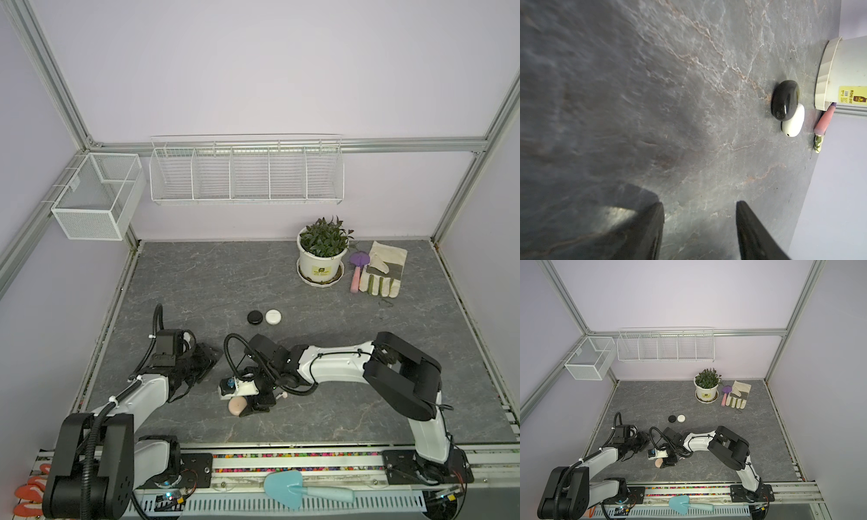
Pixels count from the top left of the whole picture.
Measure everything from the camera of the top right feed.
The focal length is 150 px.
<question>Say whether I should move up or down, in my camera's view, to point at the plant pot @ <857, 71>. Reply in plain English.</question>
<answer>Up from the camera's view.</answer>
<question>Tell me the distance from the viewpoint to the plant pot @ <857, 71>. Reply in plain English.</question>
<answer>That's 29.2 cm.</answer>
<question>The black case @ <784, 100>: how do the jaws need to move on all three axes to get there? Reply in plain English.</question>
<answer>That's 10.6 cm right, 3.7 cm up and 10.9 cm forward.</answer>
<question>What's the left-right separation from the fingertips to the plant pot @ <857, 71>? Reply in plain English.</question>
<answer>Looks like 32.5 cm right.</answer>
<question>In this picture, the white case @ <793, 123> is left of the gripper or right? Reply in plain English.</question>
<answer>From what I can see, right.</answer>
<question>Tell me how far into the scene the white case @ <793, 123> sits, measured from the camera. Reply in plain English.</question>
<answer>I'd estimate 21.8 cm.</answer>
